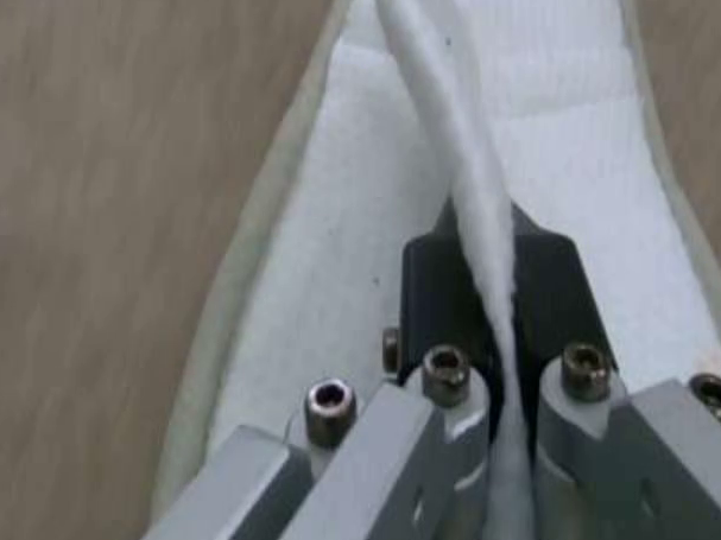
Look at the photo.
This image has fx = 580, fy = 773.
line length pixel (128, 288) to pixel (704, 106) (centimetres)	22.4
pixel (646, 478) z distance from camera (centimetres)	7.7
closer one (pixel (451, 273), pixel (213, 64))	pixel (451, 273)
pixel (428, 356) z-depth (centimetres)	9.9
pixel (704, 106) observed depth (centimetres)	22.3
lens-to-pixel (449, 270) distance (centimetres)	11.8
